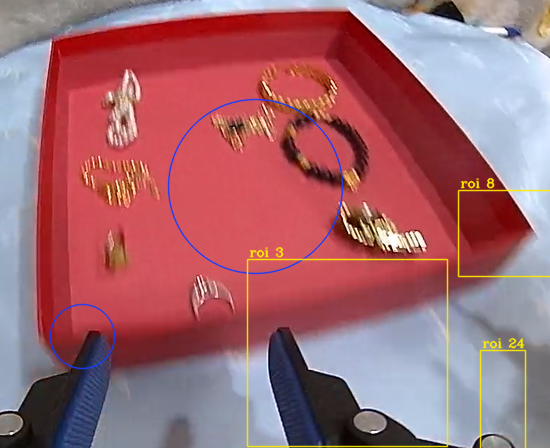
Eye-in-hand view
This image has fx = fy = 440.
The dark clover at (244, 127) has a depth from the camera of 0.298 metres.
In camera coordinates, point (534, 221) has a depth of 0.288 metres.
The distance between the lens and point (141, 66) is 0.316 metres.
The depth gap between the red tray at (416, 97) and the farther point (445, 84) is 0.086 metres.
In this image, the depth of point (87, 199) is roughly 0.241 metres.
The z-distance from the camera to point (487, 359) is 0.207 metres.
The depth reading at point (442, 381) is 0.197 metres.
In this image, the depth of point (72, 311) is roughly 0.195 metres.
